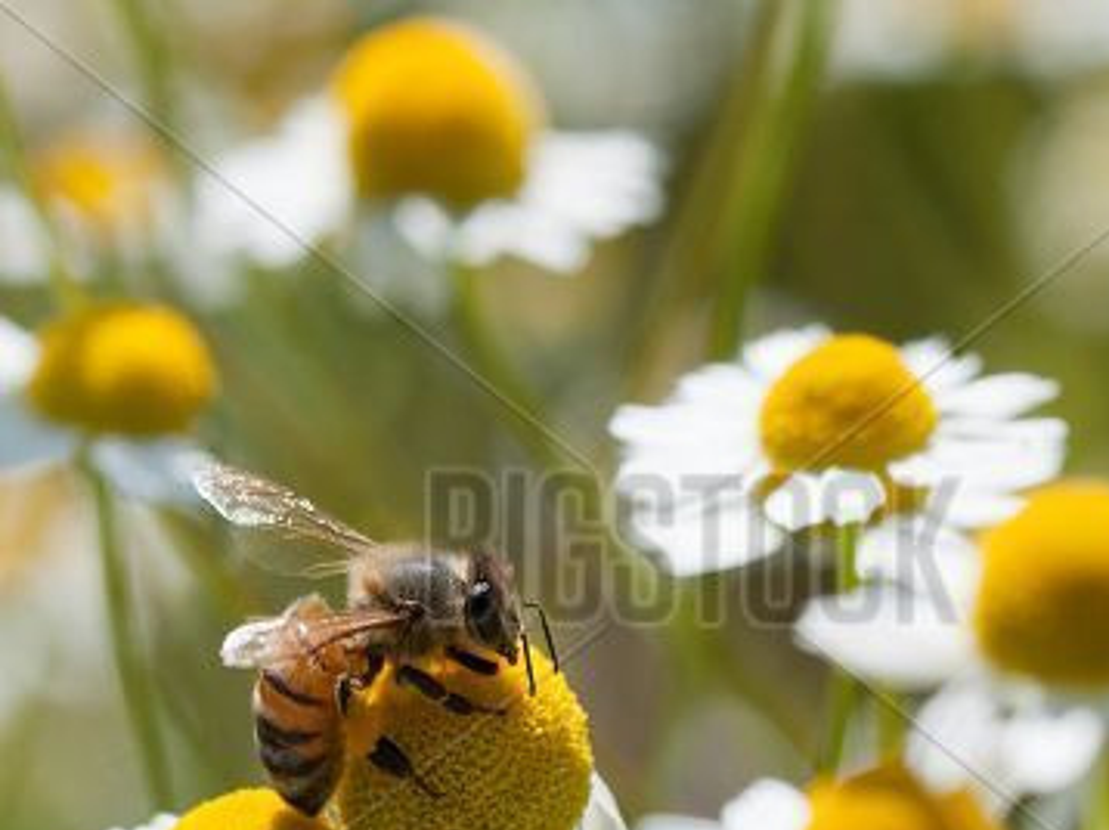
### Quick one: depth of the daisy-like flower at pixel (x=1064, y=630)?
About 13.9 cm.

### please estimate depth for the honey bee at pixel (x=360, y=633)
Roughly 14.3 cm.

